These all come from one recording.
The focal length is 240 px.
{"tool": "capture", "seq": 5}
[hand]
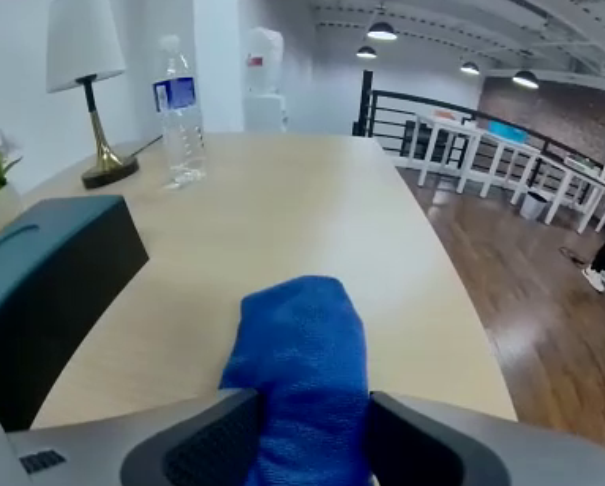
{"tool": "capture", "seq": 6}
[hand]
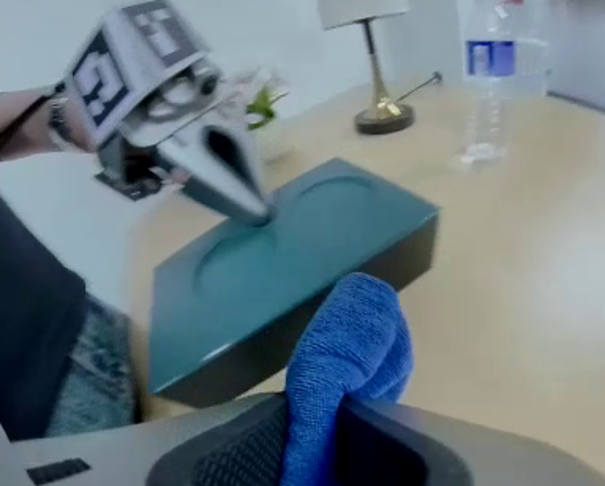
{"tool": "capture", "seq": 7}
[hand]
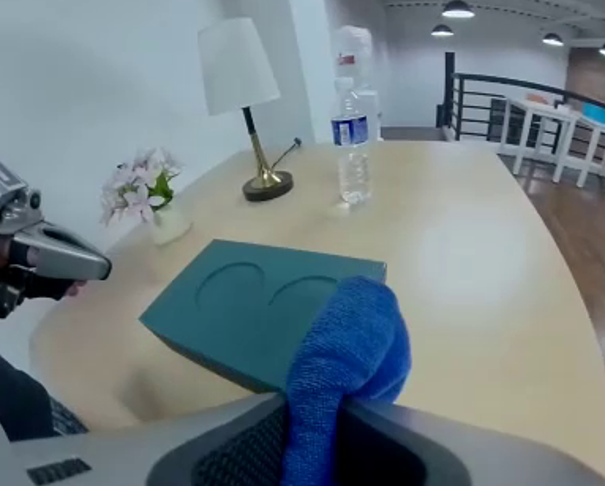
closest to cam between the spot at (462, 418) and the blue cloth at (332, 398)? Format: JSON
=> {"estimate": "blue cloth at (332, 398)"}
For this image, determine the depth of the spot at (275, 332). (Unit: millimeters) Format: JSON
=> {"estimate_mm": 190}
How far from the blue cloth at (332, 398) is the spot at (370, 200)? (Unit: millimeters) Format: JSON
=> {"estimate_mm": 438}
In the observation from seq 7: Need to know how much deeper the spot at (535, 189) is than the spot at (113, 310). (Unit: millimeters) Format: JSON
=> {"estimate_mm": 1413}
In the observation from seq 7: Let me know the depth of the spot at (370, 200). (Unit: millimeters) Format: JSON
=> {"estimate_mm": 476}
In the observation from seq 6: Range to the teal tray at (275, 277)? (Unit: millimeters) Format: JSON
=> {"estimate_mm": 163}
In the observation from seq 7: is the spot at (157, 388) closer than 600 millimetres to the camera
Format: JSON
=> {"estimate": true}
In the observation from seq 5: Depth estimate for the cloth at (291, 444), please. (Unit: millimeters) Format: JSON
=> {"estimate_mm": 73}
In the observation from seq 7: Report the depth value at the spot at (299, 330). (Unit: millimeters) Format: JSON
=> {"estimate_mm": 187}
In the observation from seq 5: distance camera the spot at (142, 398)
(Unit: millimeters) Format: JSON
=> {"estimate_mm": 107}
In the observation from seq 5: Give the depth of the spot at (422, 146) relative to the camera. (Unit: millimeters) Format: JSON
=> {"estimate_mm": 2991}
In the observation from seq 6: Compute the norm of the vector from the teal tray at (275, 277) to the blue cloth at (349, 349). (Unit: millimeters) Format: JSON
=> {"estimate_mm": 82}
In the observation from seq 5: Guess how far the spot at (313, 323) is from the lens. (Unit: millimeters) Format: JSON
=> {"estimate_mm": 94}
